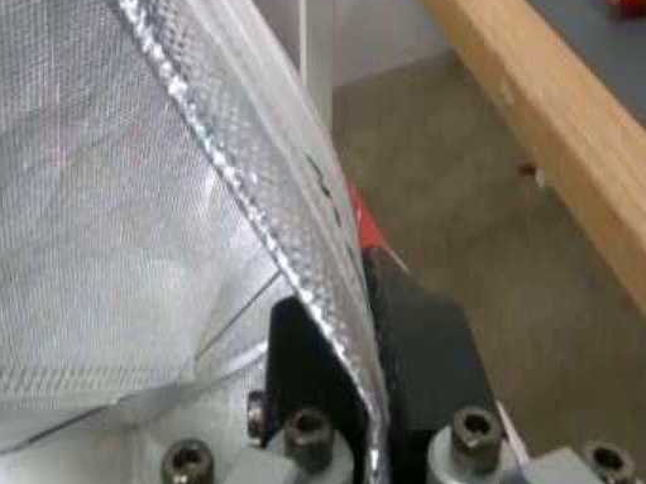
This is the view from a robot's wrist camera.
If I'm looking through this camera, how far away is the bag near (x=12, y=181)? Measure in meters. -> 0.136 m
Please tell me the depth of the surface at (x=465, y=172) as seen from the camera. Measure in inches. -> 54.1 in
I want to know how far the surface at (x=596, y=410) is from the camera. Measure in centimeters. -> 102.5 cm
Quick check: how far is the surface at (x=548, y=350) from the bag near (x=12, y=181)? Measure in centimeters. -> 107.9 cm
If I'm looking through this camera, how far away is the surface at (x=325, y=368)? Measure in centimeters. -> 10.6 cm
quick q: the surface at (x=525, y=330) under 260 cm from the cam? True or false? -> true
